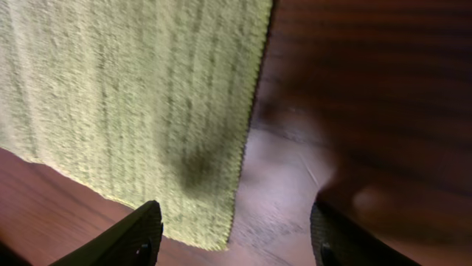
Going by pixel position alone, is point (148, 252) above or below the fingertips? Below.
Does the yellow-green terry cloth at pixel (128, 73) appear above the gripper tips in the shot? Yes.
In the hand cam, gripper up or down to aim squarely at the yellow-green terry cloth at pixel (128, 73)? Up.
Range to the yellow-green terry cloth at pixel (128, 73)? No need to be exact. 4 in.
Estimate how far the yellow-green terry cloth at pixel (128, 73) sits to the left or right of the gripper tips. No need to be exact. Left by 2 in.
